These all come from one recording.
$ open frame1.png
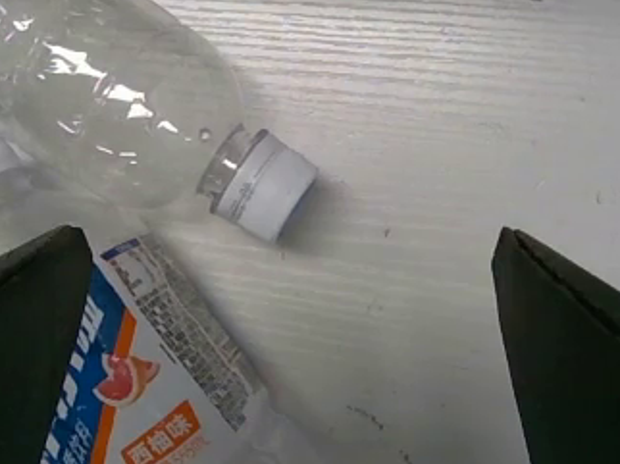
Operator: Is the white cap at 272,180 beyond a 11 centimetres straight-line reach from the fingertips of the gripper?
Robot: no
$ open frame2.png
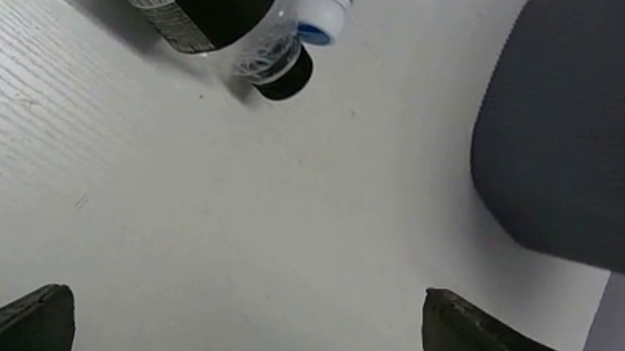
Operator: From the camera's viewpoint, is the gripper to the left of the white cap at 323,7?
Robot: yes
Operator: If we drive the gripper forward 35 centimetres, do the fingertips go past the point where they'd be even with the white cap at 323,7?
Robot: yes
